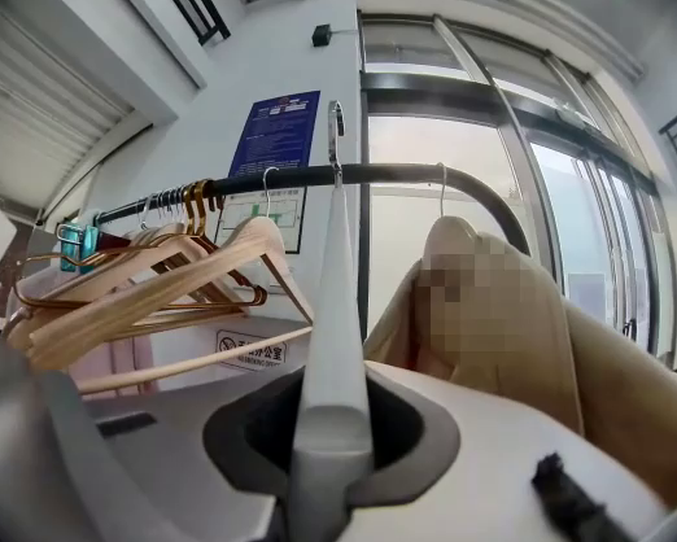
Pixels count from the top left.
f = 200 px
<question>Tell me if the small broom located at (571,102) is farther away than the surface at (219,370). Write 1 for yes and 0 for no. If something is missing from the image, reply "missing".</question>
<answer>missing</answer>
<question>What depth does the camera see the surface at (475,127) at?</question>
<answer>approx. 93.7 cm</answer>
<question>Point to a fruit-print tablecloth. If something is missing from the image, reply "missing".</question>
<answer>missing</answer>
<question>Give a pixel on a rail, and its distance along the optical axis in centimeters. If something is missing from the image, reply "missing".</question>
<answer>(396,174), 19.7 cm</answer>
